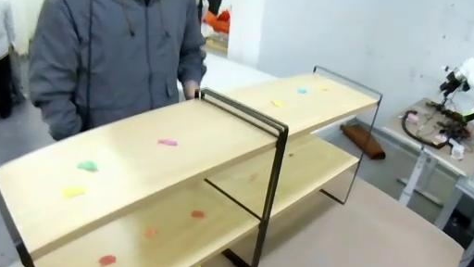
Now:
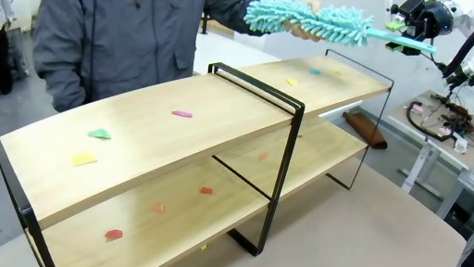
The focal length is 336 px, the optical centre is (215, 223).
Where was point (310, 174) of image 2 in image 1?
[302, 192]
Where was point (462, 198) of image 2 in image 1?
[461, 204]
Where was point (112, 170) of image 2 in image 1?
[100, 200]
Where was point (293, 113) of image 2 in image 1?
[277, 135]
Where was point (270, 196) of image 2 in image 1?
[261, 216]
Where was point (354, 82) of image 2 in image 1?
[341, 99]
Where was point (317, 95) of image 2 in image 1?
[302, 114]
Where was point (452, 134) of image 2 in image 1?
[448, 141]
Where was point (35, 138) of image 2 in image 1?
[28, 170]
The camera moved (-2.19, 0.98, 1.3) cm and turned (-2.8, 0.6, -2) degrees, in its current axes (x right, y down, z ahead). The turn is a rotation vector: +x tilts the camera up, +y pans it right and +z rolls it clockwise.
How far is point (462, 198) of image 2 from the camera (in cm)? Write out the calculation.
In image 1: (461, 204)
Lens distortion: too large to triangulate
Estimated depth ≈ 214.1 cm
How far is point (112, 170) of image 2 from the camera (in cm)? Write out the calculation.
In image 1: (100, 200)
Lens distortion: too large to triangulate
Estimated depth ≈ 36.1 cm
